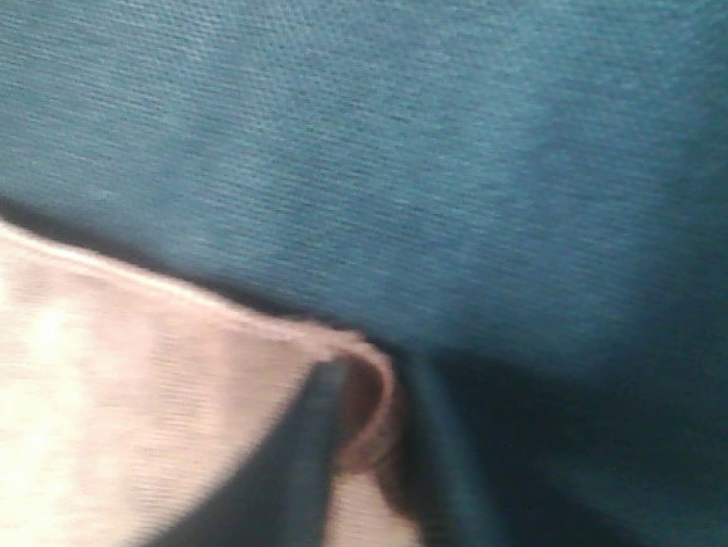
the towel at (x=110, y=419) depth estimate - 13.6 cm.
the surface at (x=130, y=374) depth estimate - 13.5 cm.
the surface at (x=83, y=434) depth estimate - 13.7 cm.
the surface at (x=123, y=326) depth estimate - 13.5 cm.
